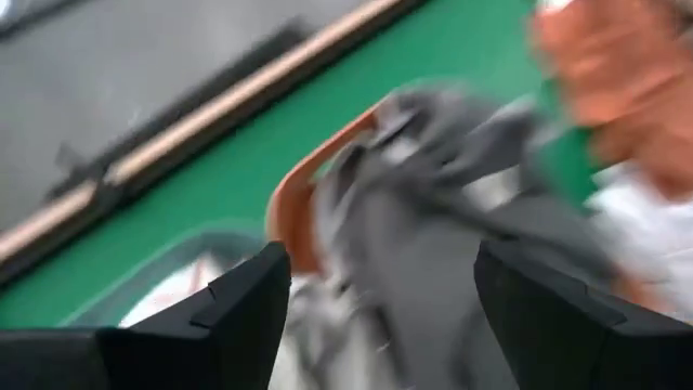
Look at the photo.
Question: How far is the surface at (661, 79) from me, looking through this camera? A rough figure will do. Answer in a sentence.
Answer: The range from the camera to the surface at (661, 79) is 18 inches.

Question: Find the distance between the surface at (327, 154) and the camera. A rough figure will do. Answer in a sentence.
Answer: The distance from the camera to the surface at (327, 154) is 11 inches.

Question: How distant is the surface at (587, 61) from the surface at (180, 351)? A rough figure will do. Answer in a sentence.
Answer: The real-world distance between the surface at (180, 351) and the surface at (587, 61) is approximately 22 inches.

